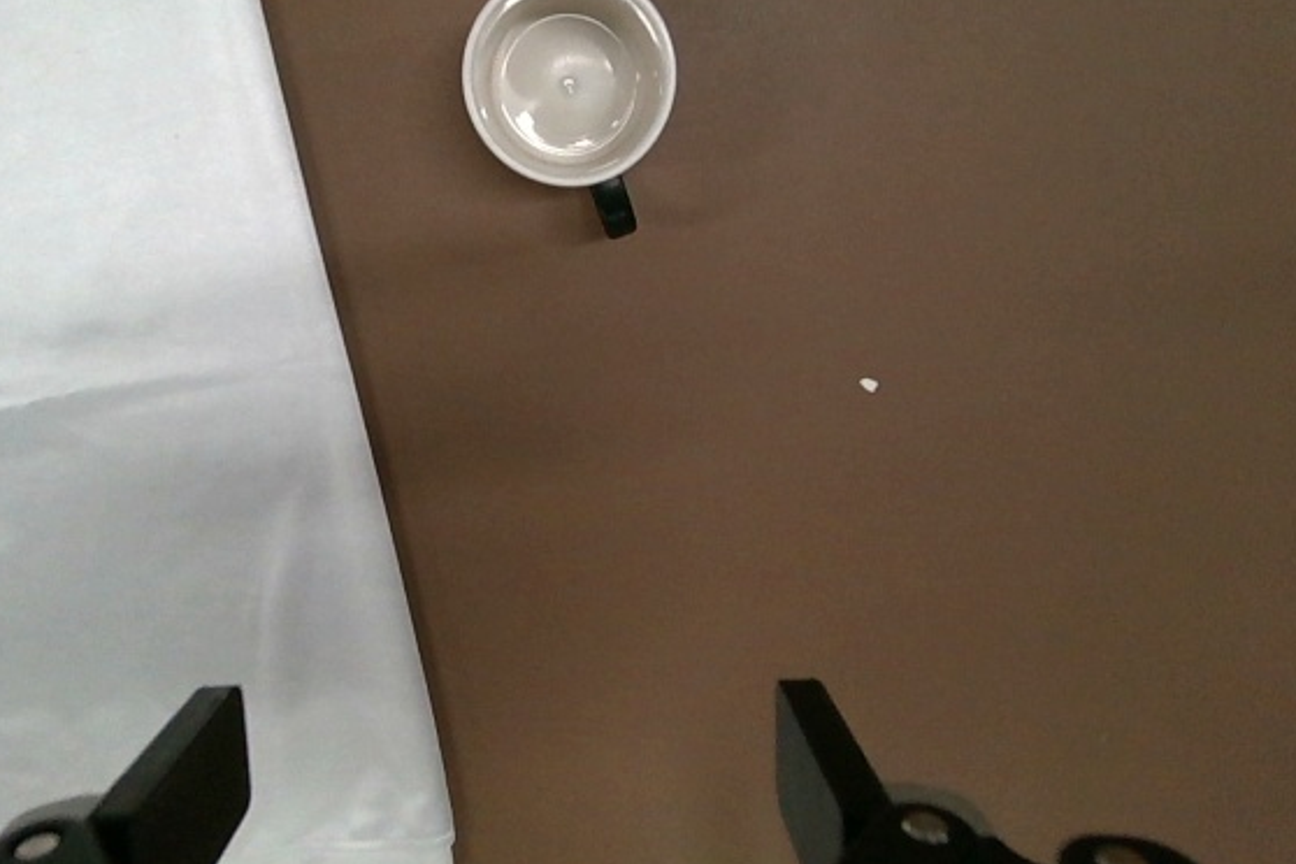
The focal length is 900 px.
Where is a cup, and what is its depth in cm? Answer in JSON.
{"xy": [570, 56], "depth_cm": 47.1}
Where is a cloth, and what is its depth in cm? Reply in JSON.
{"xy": [105, 498], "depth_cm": 53.9}
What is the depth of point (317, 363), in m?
0.516
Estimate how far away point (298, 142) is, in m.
0.485
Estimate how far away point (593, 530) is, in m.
0.544
